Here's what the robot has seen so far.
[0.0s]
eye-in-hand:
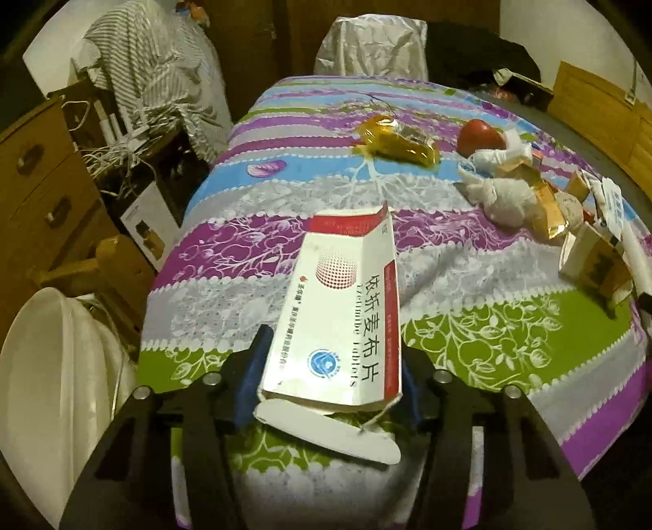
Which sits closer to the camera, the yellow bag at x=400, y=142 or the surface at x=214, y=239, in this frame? The surface at x=214, y=239
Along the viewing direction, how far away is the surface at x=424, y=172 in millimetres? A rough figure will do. About 245 millimetres
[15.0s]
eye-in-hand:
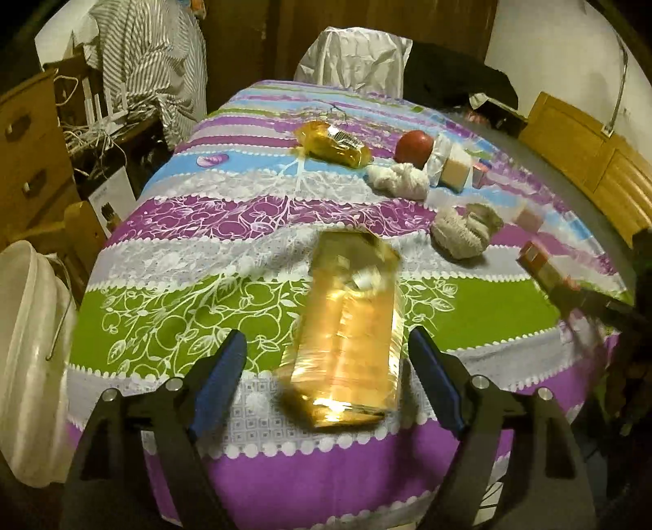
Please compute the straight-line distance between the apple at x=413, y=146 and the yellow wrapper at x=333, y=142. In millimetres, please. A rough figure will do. About 128 millimetres
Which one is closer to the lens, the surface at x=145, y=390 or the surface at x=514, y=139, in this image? The surface at x=145, y=390
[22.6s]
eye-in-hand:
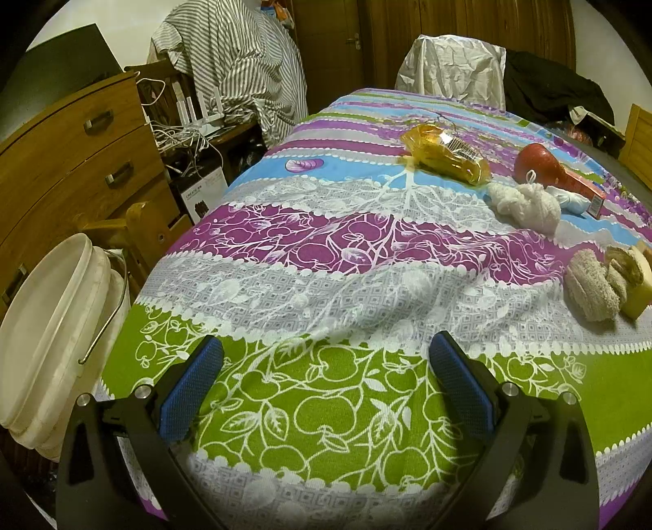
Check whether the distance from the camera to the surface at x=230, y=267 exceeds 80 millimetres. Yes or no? Yes
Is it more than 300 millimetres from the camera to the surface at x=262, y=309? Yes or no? No
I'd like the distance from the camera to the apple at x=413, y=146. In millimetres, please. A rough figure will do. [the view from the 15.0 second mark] About 324 millimetres
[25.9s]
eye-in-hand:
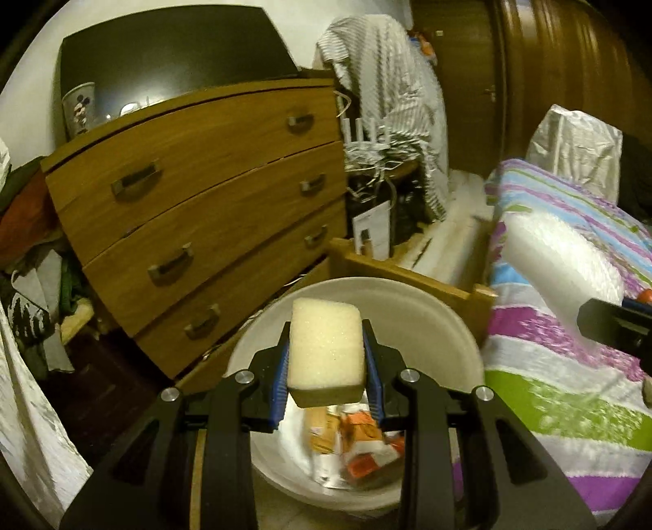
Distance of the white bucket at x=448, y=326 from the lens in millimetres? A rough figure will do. About 241 millimetres
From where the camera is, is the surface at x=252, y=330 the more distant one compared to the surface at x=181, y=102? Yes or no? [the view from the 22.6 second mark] No
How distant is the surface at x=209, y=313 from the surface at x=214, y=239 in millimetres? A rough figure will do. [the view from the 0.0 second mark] About 68 millimetres
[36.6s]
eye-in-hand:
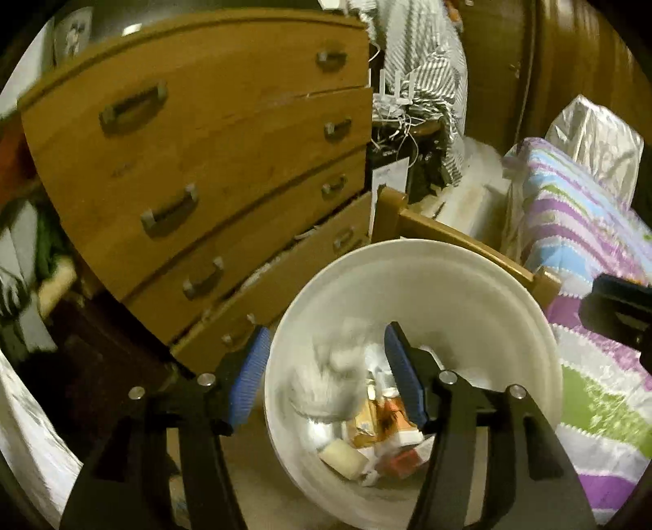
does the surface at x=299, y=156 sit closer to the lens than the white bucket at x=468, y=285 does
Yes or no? No
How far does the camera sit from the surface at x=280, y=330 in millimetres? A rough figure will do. About 171 millimetres
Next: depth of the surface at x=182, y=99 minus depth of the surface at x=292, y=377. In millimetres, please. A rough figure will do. About 76 millimetres
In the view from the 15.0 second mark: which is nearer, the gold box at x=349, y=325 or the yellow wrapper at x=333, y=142 The gold box
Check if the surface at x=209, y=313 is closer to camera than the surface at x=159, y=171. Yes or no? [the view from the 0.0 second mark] Yes
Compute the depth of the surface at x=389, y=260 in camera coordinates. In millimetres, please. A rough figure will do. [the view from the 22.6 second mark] About 139 millimetres
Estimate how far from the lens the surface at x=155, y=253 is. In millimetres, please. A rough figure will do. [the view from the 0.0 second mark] About 797 millimetres
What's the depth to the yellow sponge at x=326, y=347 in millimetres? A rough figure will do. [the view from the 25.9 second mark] About 97 millimetres
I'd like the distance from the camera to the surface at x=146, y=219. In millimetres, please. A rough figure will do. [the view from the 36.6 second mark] About 307 millimetres
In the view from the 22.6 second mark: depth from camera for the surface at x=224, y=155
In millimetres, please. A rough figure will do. About 870 millimetres
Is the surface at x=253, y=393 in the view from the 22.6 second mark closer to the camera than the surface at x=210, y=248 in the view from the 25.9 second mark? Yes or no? Yes
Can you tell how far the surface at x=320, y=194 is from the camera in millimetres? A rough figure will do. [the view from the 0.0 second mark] About 212 millimetres
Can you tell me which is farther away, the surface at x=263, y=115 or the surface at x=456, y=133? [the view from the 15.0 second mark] The surface at x=456, y=133
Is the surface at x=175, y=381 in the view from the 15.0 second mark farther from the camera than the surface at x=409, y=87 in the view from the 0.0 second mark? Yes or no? No
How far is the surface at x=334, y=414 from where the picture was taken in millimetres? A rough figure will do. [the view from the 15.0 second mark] About 90 millimetres
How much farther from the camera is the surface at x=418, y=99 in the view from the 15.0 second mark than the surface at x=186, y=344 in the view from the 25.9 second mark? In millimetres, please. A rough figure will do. 877 millimetres
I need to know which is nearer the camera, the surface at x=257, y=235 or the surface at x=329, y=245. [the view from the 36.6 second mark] The surface at x=257, y=235
